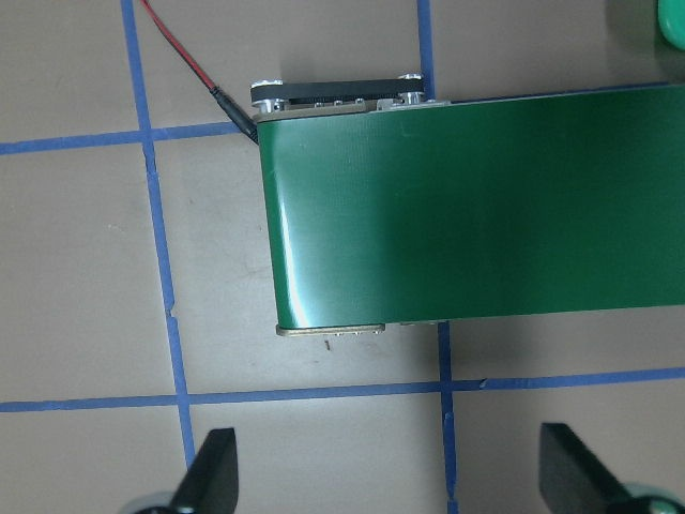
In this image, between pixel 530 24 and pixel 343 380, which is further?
pixel 343 380

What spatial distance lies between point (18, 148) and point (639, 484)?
62.3 cm

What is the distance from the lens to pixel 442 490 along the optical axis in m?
0.456

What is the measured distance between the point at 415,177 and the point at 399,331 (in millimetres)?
151

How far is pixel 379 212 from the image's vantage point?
347 millimetres

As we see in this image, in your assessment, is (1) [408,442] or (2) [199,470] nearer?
(2) [199,470]

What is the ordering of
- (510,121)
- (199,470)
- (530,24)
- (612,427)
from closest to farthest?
(199,470) < (510,121) < (530,24) < (612,427)

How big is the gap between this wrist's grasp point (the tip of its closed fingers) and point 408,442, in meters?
0.314

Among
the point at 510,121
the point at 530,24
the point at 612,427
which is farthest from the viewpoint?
the point at 612,427

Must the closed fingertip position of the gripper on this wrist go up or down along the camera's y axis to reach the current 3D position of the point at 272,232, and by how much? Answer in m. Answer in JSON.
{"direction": "up", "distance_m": 0.076}

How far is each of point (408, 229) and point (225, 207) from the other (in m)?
0.168

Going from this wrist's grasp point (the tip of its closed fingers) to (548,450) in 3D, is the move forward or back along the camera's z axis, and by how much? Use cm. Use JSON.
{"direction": "back", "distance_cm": 2.2}

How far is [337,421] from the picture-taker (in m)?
0.452

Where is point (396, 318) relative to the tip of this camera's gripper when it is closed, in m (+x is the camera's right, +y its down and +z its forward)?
(0.024, -0.015, 0.196)

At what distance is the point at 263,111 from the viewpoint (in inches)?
13.51

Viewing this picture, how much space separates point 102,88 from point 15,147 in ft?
0.311

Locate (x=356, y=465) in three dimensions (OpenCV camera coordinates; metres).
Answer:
(0.011, 0.190, 0.458)

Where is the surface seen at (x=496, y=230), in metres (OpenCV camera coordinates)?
(0.104, -0.019, 0.344)

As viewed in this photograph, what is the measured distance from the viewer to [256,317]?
44.0cm

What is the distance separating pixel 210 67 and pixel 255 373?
26.5 centimetres

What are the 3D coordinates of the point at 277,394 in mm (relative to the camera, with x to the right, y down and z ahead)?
(-62, 123, 451)

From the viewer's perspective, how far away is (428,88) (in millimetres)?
399

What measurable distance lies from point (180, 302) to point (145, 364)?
2.73 inches

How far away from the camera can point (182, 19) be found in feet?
1.320

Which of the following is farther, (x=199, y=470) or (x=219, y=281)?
(x=219, y=281)

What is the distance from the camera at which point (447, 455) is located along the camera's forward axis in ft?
1.477

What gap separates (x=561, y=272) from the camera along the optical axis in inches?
13.59
